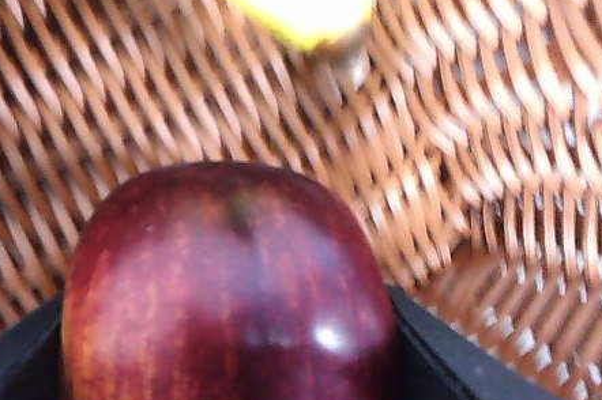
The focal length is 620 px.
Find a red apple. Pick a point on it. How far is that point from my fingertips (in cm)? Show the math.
Where the fingertips would meet: pixel (233, 307), depth ≈ 12.3 cm
Red apple: pixel (232, 354), depth ≈ 8.0 cm
Forward = object depth − fingertip depth = 8.0 − 12.3 = -4.3 cm
Right of the fingertips ≈ 0.0 cm
Down from the fingertips ≈ -0.4 cm
Distance = √(forward² + right² + down²) = √((-4.3)² + 0.0² + (-0.4)²) = 4.3 cm
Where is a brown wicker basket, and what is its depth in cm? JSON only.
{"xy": [485, 124], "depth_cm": 13.9}
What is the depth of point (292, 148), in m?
0.156
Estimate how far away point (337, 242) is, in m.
0.094
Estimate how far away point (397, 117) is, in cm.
15.5
